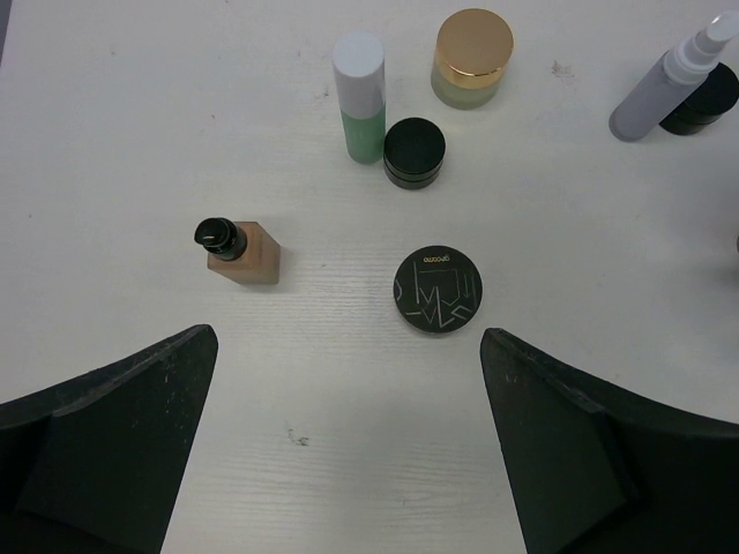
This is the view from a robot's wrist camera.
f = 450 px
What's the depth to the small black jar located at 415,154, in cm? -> Maybe 32.4 cm.
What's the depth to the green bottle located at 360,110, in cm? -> Maybe 27.9 cm.
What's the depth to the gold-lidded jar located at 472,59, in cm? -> Maybe 31.9 cm.
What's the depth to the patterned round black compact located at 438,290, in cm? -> Maybe 31.1 cm.
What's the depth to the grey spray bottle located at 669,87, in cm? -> Maybe 28.9 cm.
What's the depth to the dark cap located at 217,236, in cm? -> Maybe 25.5 cm.
